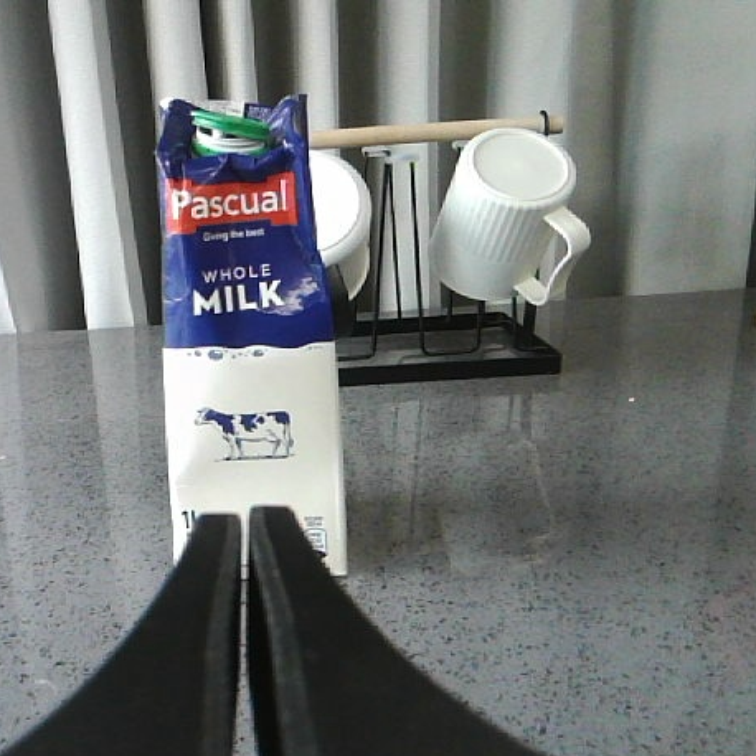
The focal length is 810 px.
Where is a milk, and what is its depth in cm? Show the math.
Location: (245, 349)
Endpoints: (165, 342), (331, 333)
Apparent size = √((331 − 165)² + (342 − 333)²) = 166 px
Real size ≈ 6.4 cm
Depth = focal length × real size ÷ apparent size = 810 × 6.4 ÷ 166 = 31.2 cm
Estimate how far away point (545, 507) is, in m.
0.402
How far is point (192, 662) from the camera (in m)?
0.075
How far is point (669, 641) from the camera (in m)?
0.302
